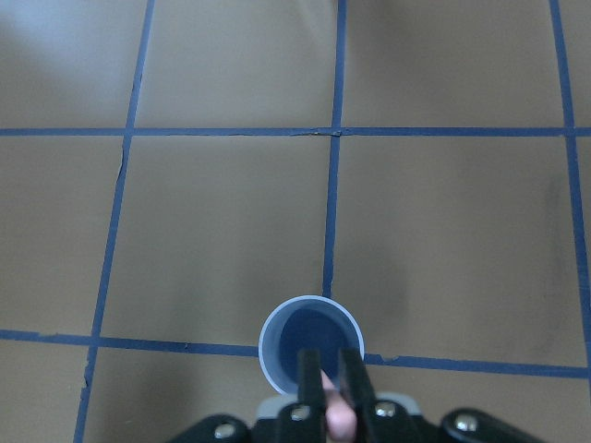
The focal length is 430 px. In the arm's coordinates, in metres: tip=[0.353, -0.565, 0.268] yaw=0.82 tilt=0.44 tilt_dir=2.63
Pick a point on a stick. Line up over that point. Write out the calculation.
Stick: at (340, 423)
Where the gripper would land: (343, 367)
Offset right in the picture ~ 0.005 m
Offset up in the picture ~ -0.012 m
Picture right, in the arm's axes = (cos(yaw), sin(yaw)) = (cos(0.82), sin(0.82)) = (0.682, 0.731)
Picture up, in the arm's axes = (-sin(yaw), cos(yaw)) = (-0.731, 0.682)
Move = offset right * picture right + offset up * picture up = 0.005 * (0.682, 0.731) + (-0.012) * (-0.731, 0.682) = (0.012, -0.005) m
Goal = tip + move = (0.353, -0.565) + (0.012, -0.005) = (0.365, -0.570) m
Length of the move = sqrt(0.012**2 + (-0.005)**2) = 0.013 m
Lined up already (within 0.02 m)? 0.013 < 0.02, so yes
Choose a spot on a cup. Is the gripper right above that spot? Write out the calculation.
Cup: at (289, 343)
Where the gripper would land: (343, 367)
Offset right in the picture ~ -0.048 m
Offset up in the picture ~ 0.021 m
Picture right, in the arm's axes = (cos(yaw), sin(yaw)) = (cos(0.82), sin(0.82)) = (0.682, 0.731)
Picture up, in the arm's axes = (-sin(yaw), cos(yaw)) = (-0.731, 0.682)
Move = offset right * picture right + offset up * picture up = -0.048 * (0.682, 0.731) + 0.021 * (-0.731, 0.682) = (-0.048, -0.021) m
Goal = tip + move = (0.353, -0.565) + (-0.048, -0.021) = (0.305, -0.586) m
Length of the move = sqrt((-0.048)**2 + (-0.021)**2) = 0.052 m
Lined up (within 0.02 m)? 0.052 >= 0.02, so no
